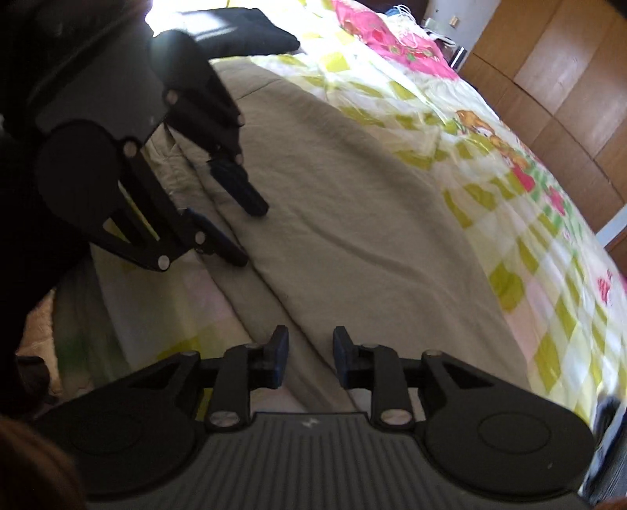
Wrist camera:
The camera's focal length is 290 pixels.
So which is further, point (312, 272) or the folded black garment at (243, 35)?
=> It's the folded black garment at (243, 35).
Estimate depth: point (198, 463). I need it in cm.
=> Its depth is about 4.1 cm.
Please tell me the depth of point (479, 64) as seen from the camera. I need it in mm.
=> Depth: 1645 mm.
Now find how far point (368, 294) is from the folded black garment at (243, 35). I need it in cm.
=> Best guess: 51.5 cm.
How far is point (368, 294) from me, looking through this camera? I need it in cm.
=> That's 20.1 cm.
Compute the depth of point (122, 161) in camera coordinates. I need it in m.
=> Point (122, 161) sits about 0.110 m away.
